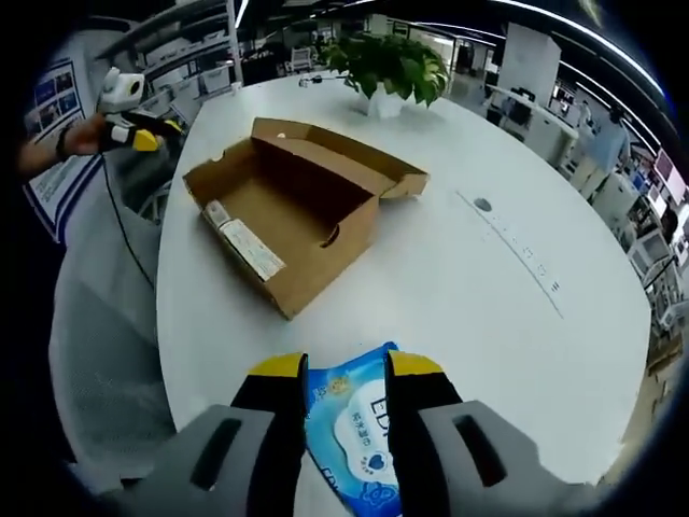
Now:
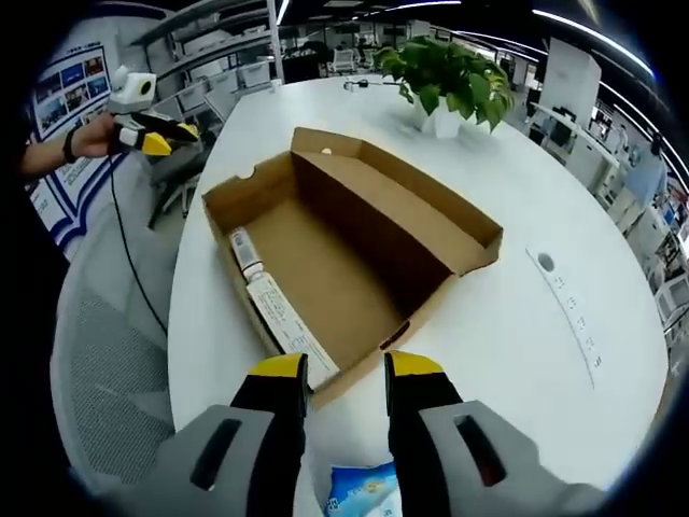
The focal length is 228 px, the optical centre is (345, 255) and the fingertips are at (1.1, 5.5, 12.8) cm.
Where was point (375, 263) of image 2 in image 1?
[322, 210]
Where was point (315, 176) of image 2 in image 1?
[273, 153]
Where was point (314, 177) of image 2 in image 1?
[272, 155]
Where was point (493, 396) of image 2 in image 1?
[445, 315]
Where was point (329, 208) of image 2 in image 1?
[285, 176]
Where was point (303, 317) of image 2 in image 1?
[264, 241]
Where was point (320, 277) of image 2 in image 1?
[279, 227]
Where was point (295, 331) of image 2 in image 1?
[259, 251]
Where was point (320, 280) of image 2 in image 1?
[279, 229]
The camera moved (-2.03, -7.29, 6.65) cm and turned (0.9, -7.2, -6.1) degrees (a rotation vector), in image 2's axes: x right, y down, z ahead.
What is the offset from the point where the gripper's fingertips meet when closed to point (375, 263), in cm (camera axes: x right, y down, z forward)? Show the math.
Match in image 1: (322, 210)
Lens distortion: small
Corrected for the turn = (322, 210) rotated by (-0.9, 7.2, 6.1) degrees = (355, 213)
Disparity in y = 213 - 263 = -50 px
Pixels from centre = 213 - 255 = -42 px
Depth = (focal length * move down - pixels from centre * move ahead) / disparity = (228 * (-7.29) - (-42) * 6.65) / (-50) = (-1662.12 - (-279.3)) / (-50) = -1382.82 / (-50) = 27.7 cm
Right of the camera = (x - centre x) * depth / focal length = (375 - 345) * 27.7 / 228 = 3.6 cm
Down from the camera = (y - centre y) * depth / focal length = (263 - 255) * 27.7 / 228 = 1.0 cm
Offset = (right, down, depth) - fingertips = (3.6, 1.0, 27.7) - (1.1, 5.5, 12.8) = (2.5, -4.5, 14.9) cm
Between the fingers? no
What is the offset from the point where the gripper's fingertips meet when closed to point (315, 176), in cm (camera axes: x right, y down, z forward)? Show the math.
Match in image 1: (273, 153)
Lens distortion: too large to triangulate
Depth by eye ~ 29.2 cm
Right of the camera ~ -4.0 cm
Down from the camera ~ -10.7 cm
Offset = (right, down, depth) - fingertips = (-4.0, -10.7, 29.2) - (1.1, 5.5, 12.8) = (-5.1, -16.2, 16.4) cm
Between the fingers? no
